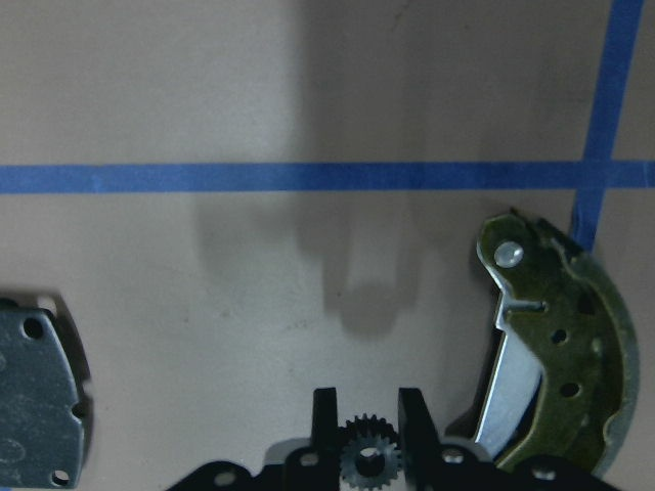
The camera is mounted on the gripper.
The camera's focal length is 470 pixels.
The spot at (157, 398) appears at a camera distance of 7.4 inches.
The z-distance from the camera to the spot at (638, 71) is 5.7 inches.
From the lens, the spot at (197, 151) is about 5.9 inches away.
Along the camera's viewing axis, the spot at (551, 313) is 6.3 inches out.
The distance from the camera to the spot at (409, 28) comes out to 5.5 inches.
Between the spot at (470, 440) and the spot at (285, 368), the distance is 3.3 inches.
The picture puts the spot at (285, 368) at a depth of 7.3 inches.
